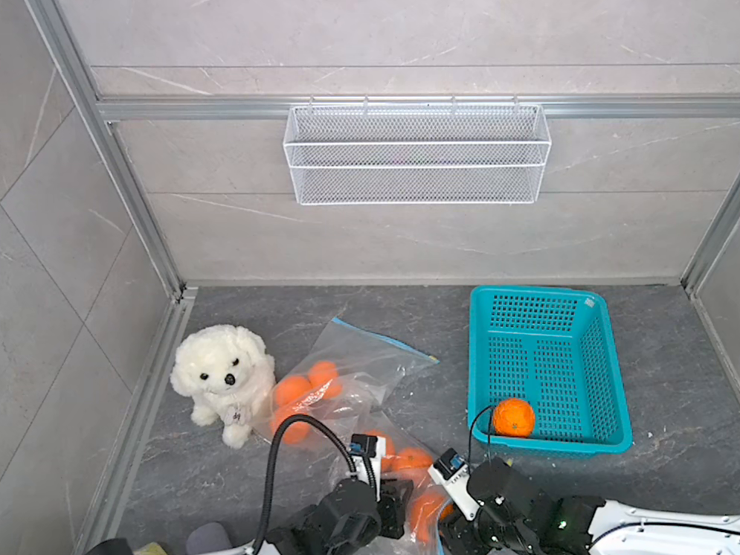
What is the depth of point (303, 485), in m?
0.931
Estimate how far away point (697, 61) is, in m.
0.894
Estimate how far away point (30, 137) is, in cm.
80.3
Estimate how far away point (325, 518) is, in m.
0.647
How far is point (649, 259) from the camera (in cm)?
122.3
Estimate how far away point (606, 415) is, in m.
0.939
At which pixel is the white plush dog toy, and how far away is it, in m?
(228, 372), 0.861 m
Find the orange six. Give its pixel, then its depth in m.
(320, 373), 1.006 m
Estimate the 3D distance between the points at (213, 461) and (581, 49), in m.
0.931
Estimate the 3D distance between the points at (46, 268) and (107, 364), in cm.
24.2
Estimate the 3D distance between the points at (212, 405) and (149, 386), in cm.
26.5
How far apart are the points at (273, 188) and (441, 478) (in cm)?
64.9
